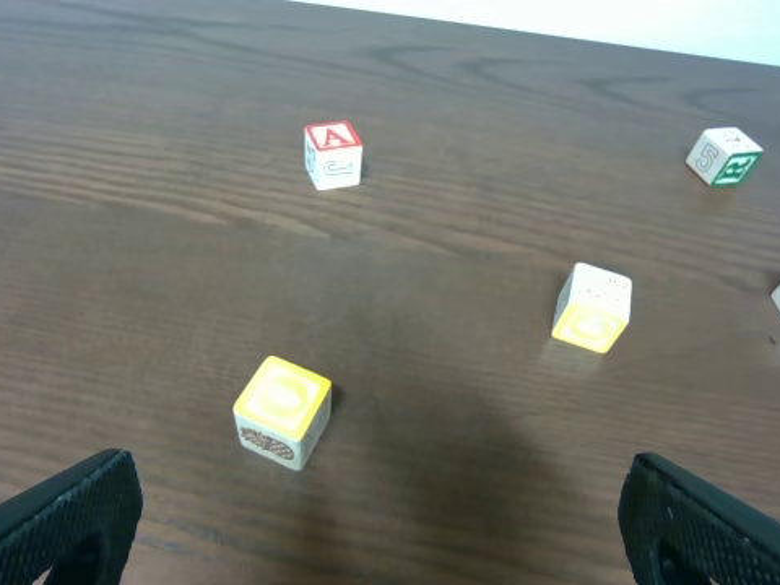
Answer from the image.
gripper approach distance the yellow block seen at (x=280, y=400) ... 97 mm.
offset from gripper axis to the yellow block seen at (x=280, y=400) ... 37 mm to the left and 57 mm down.
